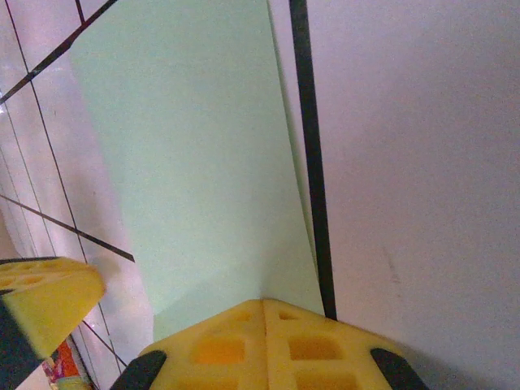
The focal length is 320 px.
(1) The gripper should point straight at the light green paper at <177, 76>. How far must it move in each in-plane direction? (Unit: centimetres) No need to be exact.
Solution: left: 2; up: 6
(2) would 4 centimeters of forward travel leave the gripper short of the light green paper at <177, 76>
Yes or no?
Solution: no
